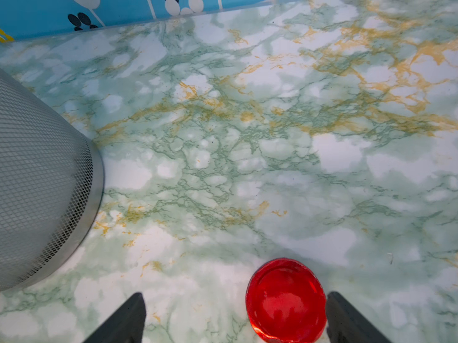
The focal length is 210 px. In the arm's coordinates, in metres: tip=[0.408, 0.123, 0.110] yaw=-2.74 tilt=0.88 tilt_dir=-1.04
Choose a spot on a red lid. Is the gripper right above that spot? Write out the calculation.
Red lid: pixel (284, 295)
Spot straight below the gripper: (247, 294)
Gap right in the image ~ 0.028 m
Gap up in the image ~ 0.000 m
Image right, in the arm's axes = (cos(yaw), sin(yaw)) = (cos(-2.74), sin(-2.74)) = (-0.920, -0.391)
Image up, in the arm's axes = (-sin(yaw), cos(yaw)) = (0.391, -0.920)
Move = gap right * image right + gap up * image up = 0.028 * (-0.920, -0.391) + 0.000 * (0.391, -0.920) = (-0.026, -0.011) m
New position = tip + move = (0.408, 0.123) + (-0.026, -0.011) = (0.382, 0.112) m
Length of the move = sqrt((-0.026)**2 + (-0.011)**2) = 0.028 m
Lined up (within 0.02 m)? 0.028 >= 0.02, so no
